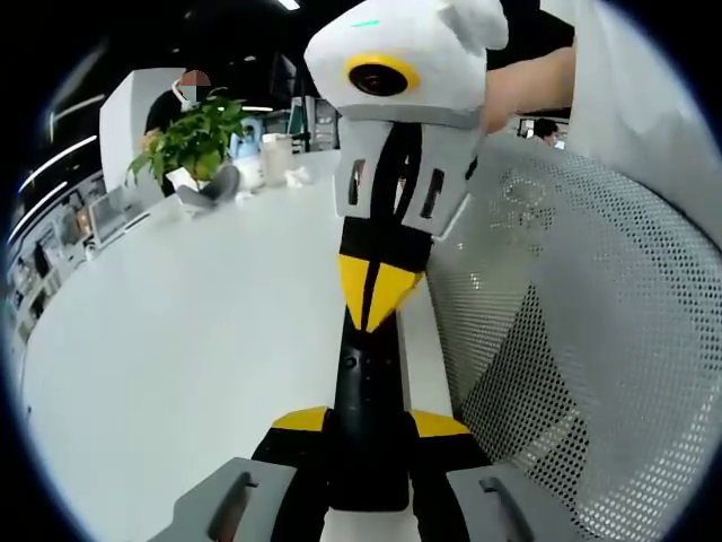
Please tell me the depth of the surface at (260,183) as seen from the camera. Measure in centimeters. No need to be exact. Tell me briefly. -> The z-distance from the camera to the surface at (260,183) is 53 centimeters.
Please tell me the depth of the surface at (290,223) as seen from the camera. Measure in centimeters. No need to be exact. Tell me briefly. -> The z-distance from the camera to the surface at (290,223) is 34 centimeters.
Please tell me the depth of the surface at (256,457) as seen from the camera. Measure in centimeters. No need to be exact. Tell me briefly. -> The z-distance from the camera to the surface at (256,457) is 6 centimeters.
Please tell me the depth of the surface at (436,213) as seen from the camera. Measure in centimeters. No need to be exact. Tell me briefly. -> The z-distance from the camera to the surface at (436,213) is 11 centimeters.
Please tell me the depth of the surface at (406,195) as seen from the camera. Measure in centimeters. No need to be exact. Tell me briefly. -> The z-distance from the camera to the surface at (406,195) is 12 centimeters.
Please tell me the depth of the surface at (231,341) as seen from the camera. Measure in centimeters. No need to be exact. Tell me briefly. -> The z-distance from the camera to the surface at (231,341) is 16 centimeters.
